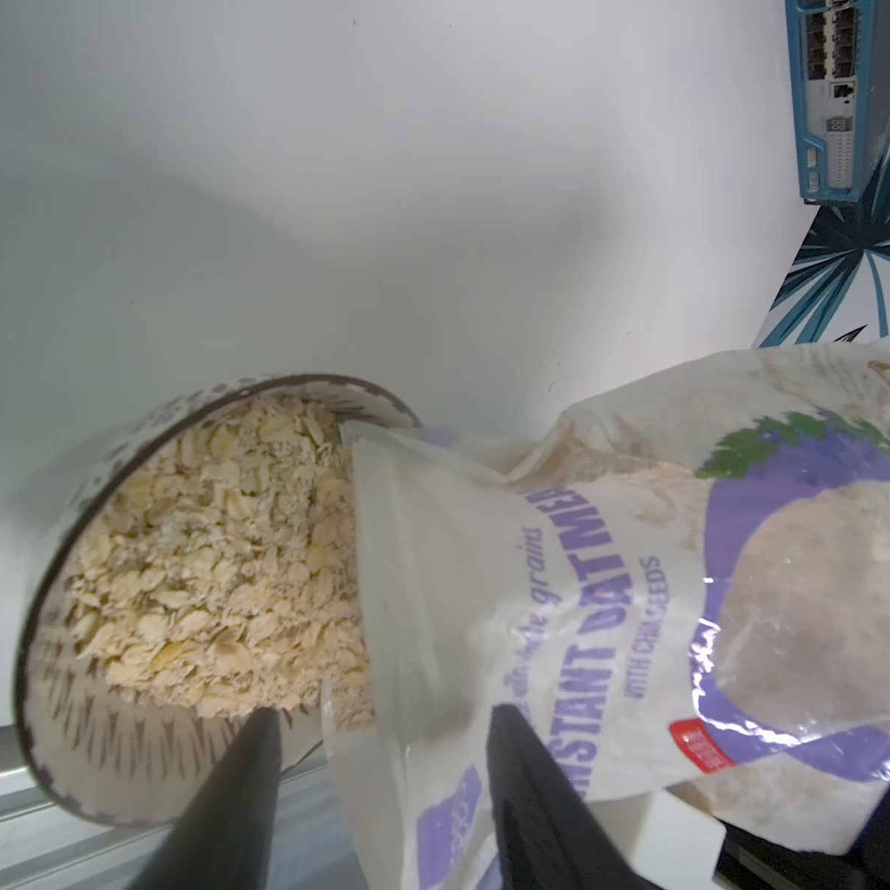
hmm, the small dark-rimmed patterned breakfast bowl at pixel (119, 755)... left of my hand or right? Use a full sentence.
To center on the small dark-rimmed patterned breakfast bowl at pixel (119, 755), the arm must translate left.
To line the tool tip up with the small dark-rimmed patterned breakfast bowl at pixel (119, 755), do you move up or down in the image? Use a full sentence.
Seen from the hand camera, aiming at the small dark-rimmed patterned breakfast bowl at pixel (119, 755) calls for a shift down.
How far forward until the jaws are level with the small dark-rimmed patterned breakfast bowl at pixel (119, 755)? Use a full sentence.
The forward offset of the small dark-rimmed patterned breakfast bowl at pixel (119, 755) from the gripper's fingertips along the gripper's pointing direction is 0.016 m.
